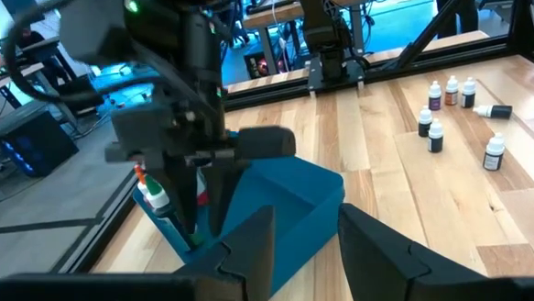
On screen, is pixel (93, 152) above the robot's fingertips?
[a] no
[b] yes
b
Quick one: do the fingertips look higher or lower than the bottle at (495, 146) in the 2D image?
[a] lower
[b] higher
a
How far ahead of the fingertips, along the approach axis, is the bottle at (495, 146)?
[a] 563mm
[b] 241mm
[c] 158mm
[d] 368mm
b
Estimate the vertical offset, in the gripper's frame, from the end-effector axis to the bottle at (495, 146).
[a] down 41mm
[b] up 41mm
a
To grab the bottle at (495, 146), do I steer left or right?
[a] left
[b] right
b
